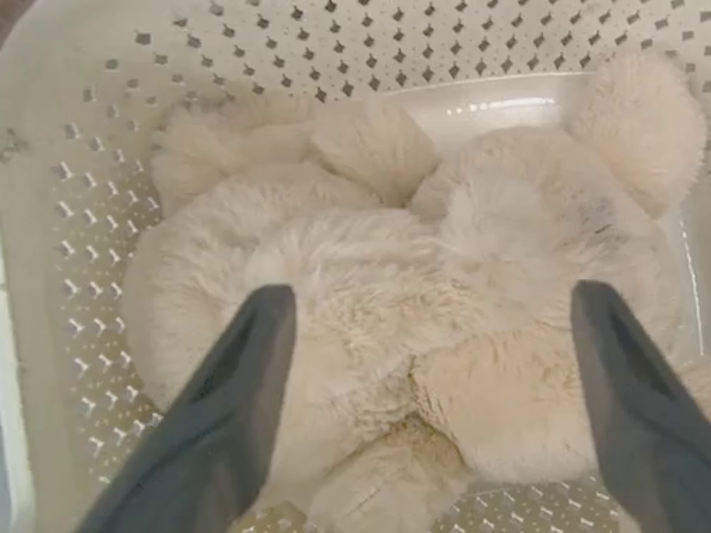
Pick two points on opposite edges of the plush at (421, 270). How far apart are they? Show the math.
True size ≈ 15.5 cm
Edges: (400, 110), (453, 504)
Size in pixels = √((453 − 400)² + (504 − 110)²) = 398 px
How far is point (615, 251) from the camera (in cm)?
23.8
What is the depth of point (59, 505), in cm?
19.7
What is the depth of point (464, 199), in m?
0.19
